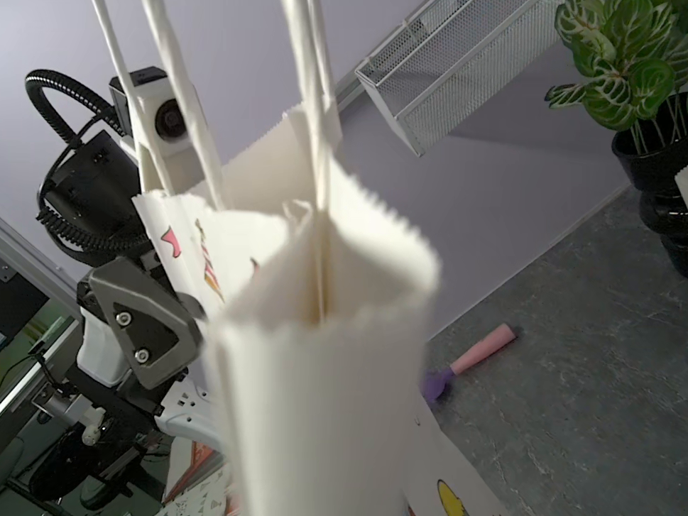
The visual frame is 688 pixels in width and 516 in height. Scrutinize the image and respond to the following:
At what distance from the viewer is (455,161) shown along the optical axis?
2.463 ft

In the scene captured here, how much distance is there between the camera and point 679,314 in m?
0.56

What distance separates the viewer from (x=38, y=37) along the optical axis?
64.3 centimetres

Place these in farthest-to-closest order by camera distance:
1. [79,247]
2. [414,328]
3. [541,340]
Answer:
[541,340] > [79,247] > [414,328]

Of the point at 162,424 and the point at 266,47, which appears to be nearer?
the point at 162,424

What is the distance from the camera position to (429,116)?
586 millimetres

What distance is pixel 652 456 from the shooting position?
46.9cm

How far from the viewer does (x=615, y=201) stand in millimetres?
749

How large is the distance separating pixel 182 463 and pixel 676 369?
972 millimetres

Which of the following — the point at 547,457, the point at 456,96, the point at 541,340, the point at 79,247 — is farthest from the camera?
the point at 541,340

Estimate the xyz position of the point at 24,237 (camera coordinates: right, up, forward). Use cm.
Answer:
(-51.3, 3.0, 73.9)

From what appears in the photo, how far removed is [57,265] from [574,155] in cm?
84.0

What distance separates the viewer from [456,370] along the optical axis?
70.9 centimetres

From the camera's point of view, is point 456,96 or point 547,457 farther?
point 456,96

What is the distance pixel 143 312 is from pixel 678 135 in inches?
20.23

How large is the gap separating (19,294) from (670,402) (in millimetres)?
995

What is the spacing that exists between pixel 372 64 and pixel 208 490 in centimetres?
77.5

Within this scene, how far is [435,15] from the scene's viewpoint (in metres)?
0.67

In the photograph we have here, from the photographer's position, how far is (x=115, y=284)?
0.829 ft

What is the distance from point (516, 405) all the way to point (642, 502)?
0.581 feet

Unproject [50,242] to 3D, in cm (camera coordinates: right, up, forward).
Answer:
(-47.5, 2.3, 74.7)

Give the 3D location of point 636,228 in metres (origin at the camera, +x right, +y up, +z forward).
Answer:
(0.402, 0.035, 0.685)
